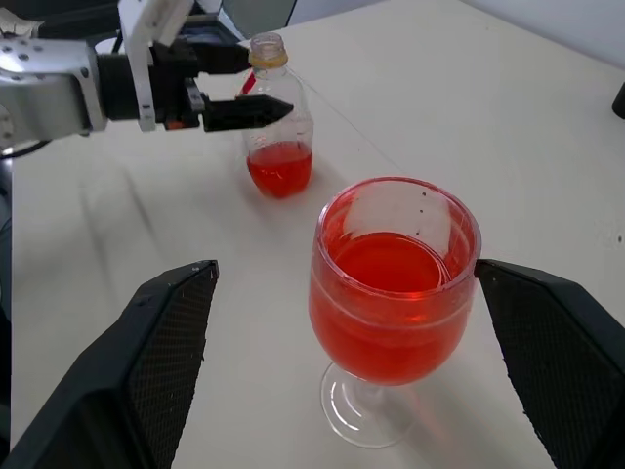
Using depth, how far is the spot at <15, 116> from the spot at <331, 417>?
A) 29 centimetres B) 48 centimetres
A
The spot at <166, 362> to the spot at <576, 372>, how far?
A) 16 centimetres B) 2 centimetres C) 7 centimetres D) 3 centimetres
C
Guess how far the spot at <331, 417> is from the lens.
A) 26 centimetres B) 12 centimetres
A
How far into the scene is the spot at <69, 52>, counting from the camera?
A) 25 centimetres B) 6 centimetres C) 3 centimetres D) 12 centimetres
A
Determine whether the spot at <111, 87> is located at a distance greater than 10 centimetres from the camera.
A) No B) Yes
B
For the log: distance between the spot at <122, 346> and the spot at <111, 87>?
A) 15 centimetres B) 26 centimetres C) 8 centimetres
B
